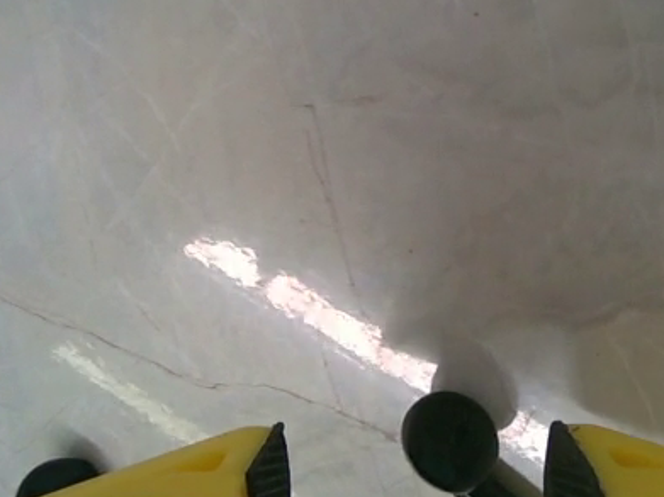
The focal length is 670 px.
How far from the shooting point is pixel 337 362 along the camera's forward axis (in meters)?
0.118

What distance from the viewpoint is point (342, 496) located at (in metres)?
0.127

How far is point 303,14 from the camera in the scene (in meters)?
0.102

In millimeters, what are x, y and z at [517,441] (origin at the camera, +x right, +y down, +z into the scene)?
(30, 31, 107)

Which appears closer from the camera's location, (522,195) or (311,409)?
(522,195)

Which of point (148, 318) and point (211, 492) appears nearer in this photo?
point (211, 492)

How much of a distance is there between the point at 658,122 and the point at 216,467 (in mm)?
71

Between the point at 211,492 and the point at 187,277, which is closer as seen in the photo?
the point at 211,492

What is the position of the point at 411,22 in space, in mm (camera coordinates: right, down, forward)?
(12, -33, 95)

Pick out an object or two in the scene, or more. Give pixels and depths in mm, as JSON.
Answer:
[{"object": "desk", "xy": [381, 55], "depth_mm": 99}, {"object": "tiny black comma-shaped earbud", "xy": [455, 445], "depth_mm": 91}]

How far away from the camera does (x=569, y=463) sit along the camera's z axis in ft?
0.259

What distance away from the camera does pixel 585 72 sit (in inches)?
3.40

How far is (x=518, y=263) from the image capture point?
98mm

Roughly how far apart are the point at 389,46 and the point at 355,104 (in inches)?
0.41

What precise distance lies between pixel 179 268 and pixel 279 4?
5.2cm

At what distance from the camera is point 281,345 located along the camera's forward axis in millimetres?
123

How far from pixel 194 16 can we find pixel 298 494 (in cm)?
8.9

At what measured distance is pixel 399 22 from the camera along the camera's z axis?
0.096 metres
